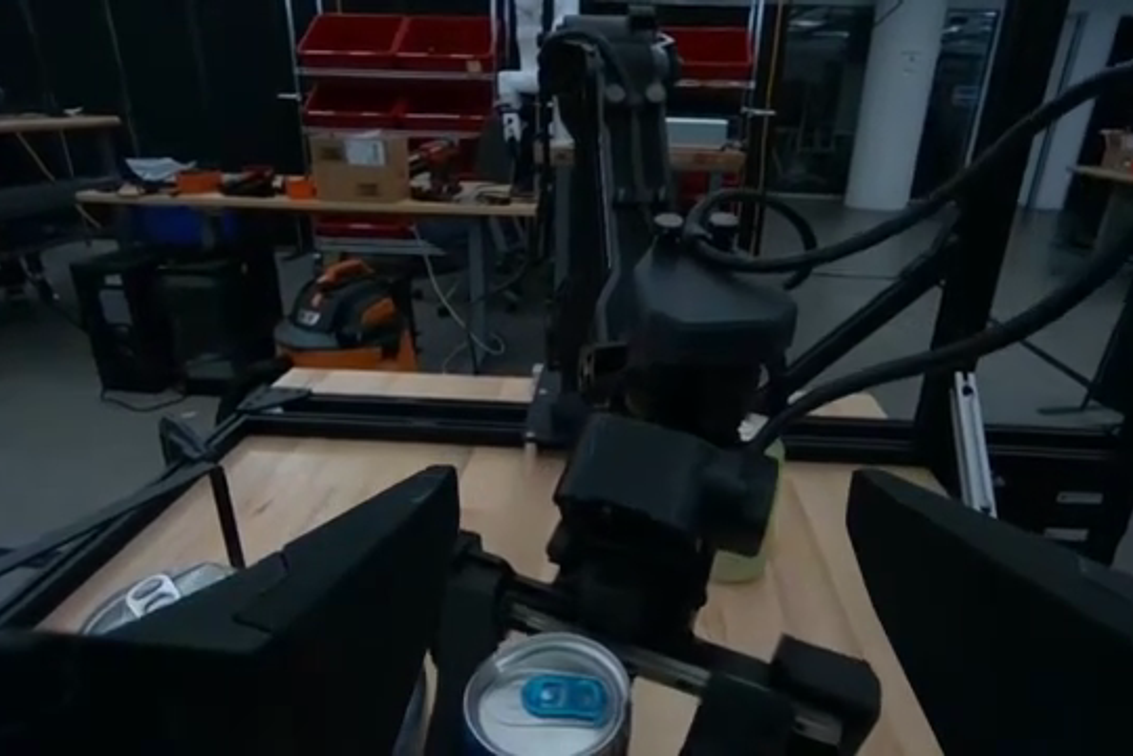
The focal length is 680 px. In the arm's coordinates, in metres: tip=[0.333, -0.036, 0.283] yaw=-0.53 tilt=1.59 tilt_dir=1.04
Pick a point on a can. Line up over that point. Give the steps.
Can: at (548, 689)
Where the gripper would land: below the image
Error right in the image ≈ -0.021 m
Error up in the image ≈ 0.073 m
Image right, in the arm's axes = (cos(yaw), sin(yaw)) = (cos(-0.53), sin(-0.53)) = (0.863, -0.506)
Image up, in the arm's axes = (-sin(yaw), cos(yaw)) = (0.506, 0.863)
Move = error right * image right + error up * image up = -0.021 * (0.863, -0.506) + 0.073 * (0.506, 0.863) = (0.019, 0.074) m
Goal = tip + move = (0.333, -0.036) + (0.019, 0.074) = (0.352, 0.038) m
Distance to move = sqrt(0.019^2 + 0.074^2) = 0.076 m
Lined up already (within 0.02 m)? 0.076 >= 0.02, so no
